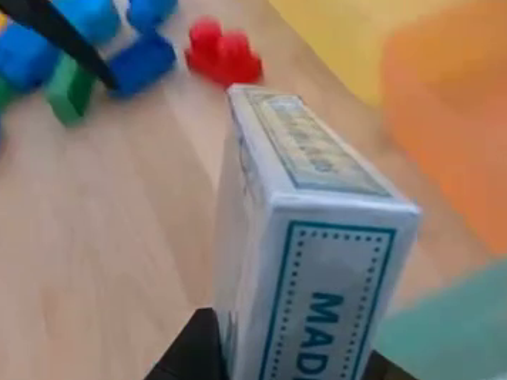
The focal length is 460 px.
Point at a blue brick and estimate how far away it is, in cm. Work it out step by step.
Location: (141, 63)
Edge pixels: (126, 48), (151, 83)
Size in the image = √((151 - 126)² + (83 - 48)²) = 43 px
Real size ≈ 3.5 cm
Distance = focal length × real size / size in the image = 460 × 3.5 / 43 = 37.4 cm
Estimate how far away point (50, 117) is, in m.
0.399
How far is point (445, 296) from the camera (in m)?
0.245
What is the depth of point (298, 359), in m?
0.061
